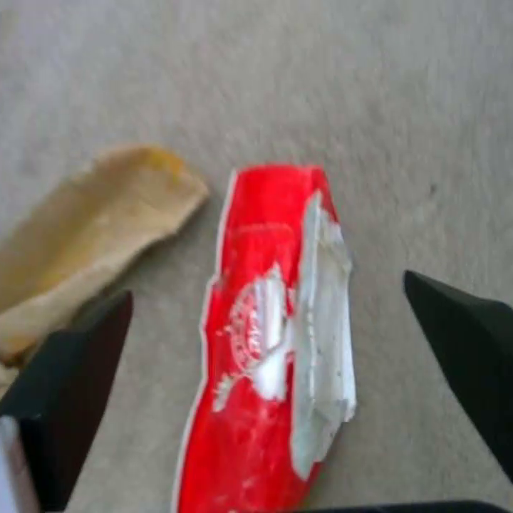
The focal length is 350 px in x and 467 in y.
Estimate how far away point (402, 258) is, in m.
0.214
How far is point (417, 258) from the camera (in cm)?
21.2
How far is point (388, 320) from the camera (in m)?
0.204
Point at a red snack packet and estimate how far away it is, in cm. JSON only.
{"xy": [263, 335], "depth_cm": 17.7}
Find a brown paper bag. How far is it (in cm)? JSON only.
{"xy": [63, 243], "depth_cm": 22.1}
